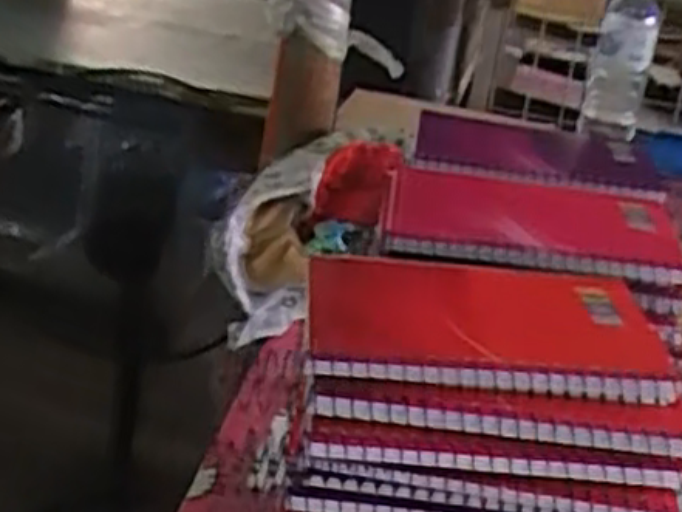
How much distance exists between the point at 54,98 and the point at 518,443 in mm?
1983

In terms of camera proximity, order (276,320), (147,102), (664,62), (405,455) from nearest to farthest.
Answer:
1. (405,455)
2. (276,320)
3. (664,62)
4. (147,102)

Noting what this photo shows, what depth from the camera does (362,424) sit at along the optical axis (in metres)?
0.371

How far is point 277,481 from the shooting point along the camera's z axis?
1.261 ft

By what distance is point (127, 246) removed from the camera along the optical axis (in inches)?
48.46

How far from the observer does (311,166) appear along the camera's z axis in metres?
1.001

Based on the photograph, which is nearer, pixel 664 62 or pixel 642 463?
pixel 642 463

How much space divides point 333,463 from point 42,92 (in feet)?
6.375

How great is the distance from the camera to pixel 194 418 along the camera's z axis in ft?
5.855

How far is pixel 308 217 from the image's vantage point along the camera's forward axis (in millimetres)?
1025

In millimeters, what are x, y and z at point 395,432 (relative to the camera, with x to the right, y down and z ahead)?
(19, 61, 372)

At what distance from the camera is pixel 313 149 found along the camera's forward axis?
1062 mm

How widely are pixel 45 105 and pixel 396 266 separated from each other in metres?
1.907

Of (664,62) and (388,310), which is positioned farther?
(664,62)

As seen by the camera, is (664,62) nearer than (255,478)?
No

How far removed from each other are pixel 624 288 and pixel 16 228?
214.9 cm

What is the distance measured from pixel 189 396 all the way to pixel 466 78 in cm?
85.1

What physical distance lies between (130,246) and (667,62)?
987 millimetres

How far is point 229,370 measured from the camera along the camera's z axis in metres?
1.612

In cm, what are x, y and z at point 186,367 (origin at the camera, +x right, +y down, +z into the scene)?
(-24.5, 17.7, 167.9)

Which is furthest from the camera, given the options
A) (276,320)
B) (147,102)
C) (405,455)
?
(147,102)

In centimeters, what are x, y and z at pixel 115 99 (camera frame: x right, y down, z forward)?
(-44.3, -30.7, 207.1)

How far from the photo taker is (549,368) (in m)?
0.370
